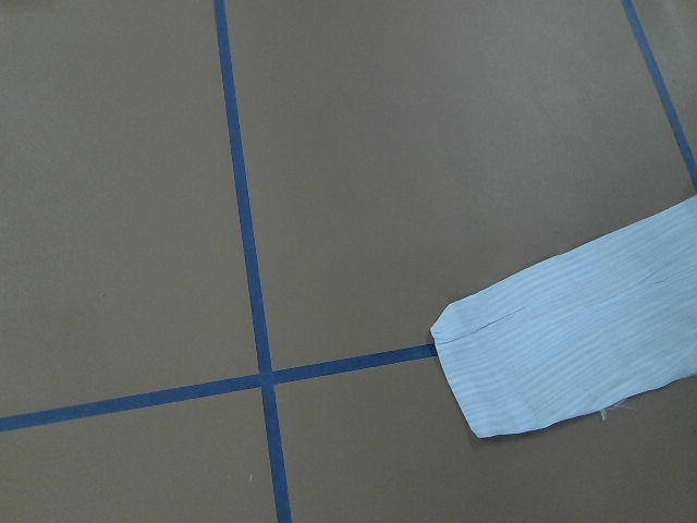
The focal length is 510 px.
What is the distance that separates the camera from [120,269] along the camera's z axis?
0.405 metres

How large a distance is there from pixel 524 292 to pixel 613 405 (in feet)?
0.360

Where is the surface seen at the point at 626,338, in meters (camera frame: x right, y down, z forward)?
(0.225, 0.060, 0.409)

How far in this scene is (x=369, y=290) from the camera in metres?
0.411

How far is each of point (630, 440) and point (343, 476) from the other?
0.222 meters

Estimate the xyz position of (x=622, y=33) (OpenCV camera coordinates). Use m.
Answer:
(0.267, -0.226, 0.492)

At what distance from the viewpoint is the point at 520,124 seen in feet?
1.504

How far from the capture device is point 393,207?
43.1cm

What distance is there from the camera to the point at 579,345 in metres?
0.405

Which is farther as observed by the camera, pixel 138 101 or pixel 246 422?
pixel 138 101

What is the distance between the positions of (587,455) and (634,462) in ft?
0.120

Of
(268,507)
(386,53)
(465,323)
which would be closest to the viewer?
(268,507)

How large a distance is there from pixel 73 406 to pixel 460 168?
1.192ft

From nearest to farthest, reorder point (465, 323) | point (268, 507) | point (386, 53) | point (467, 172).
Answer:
point (268, 507)
point (465, 323)
point (467, 172)
point (386, 53)

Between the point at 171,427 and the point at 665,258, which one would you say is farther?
the point at 665,258

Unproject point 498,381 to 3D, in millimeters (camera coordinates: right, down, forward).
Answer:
(116, 91, 394)

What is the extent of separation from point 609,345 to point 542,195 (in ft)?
0.447

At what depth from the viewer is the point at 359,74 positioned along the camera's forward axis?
1.523 ft

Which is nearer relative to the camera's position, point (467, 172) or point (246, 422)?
point (246, 422)

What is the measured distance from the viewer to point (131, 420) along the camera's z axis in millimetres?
376

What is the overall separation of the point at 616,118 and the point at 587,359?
22.6cm

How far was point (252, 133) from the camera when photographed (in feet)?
1.453

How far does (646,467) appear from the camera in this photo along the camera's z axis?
385 mm
